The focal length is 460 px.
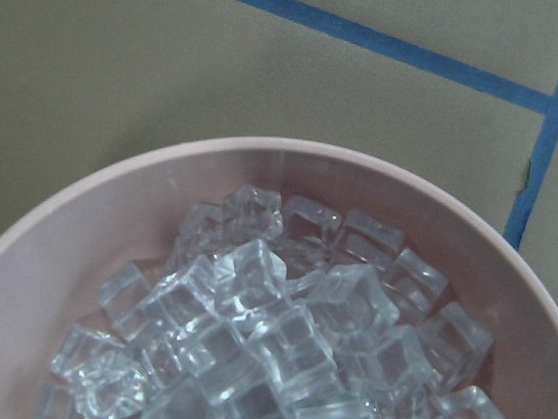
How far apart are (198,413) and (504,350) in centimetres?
10.9

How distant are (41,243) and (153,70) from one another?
0.376 feet

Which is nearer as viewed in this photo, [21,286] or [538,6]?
[21,286]

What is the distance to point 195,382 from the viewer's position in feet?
0.54

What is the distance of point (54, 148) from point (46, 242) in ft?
0.32

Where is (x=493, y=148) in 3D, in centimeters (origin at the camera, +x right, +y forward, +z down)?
(10.6, 22.5, -3.0)

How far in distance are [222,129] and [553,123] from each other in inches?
6.45

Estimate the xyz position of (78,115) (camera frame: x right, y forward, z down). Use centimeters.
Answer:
(-9.7, 22.1, -4.5)

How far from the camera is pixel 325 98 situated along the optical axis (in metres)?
0.22

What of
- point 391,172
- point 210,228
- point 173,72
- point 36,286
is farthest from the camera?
point 173,72

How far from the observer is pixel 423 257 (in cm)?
17.3

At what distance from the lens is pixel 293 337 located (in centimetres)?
16.8

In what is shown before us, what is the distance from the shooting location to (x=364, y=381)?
169mm

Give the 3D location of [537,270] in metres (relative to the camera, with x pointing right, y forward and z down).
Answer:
(0.128, 0.227, 0.030)

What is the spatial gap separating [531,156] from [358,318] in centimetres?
13.0

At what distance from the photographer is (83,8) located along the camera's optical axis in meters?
0.22

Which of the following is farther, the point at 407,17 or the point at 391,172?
the point at 407,17

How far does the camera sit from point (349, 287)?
0.555 feet

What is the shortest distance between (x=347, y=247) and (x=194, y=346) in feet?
0.22

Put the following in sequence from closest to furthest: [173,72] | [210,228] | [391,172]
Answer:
1. [391,172]
2. [210,228]
3. [173,72]

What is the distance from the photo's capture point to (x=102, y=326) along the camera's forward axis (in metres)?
0.19

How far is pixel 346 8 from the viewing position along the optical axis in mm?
222

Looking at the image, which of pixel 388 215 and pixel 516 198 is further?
pixel 516 198
